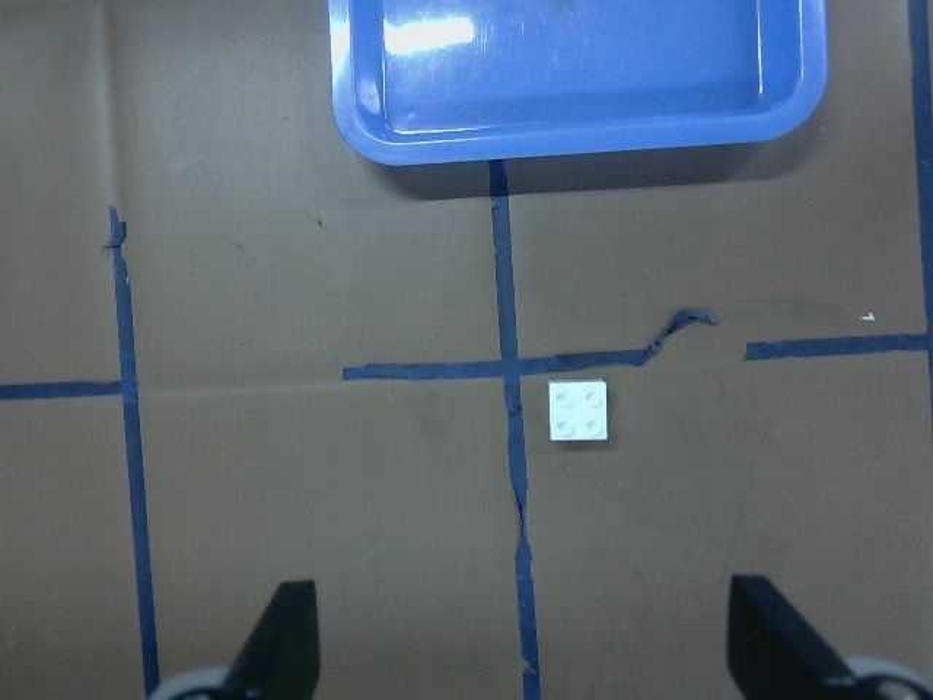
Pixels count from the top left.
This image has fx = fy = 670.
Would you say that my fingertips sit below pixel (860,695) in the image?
Nope.
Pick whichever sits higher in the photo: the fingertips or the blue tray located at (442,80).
The blue tray located at (442,80).
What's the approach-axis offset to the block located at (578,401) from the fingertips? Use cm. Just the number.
22.0
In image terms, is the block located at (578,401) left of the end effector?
Nope.
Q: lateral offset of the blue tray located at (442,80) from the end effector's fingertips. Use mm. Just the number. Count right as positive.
-29
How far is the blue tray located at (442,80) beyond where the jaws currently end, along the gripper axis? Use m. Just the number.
0.259
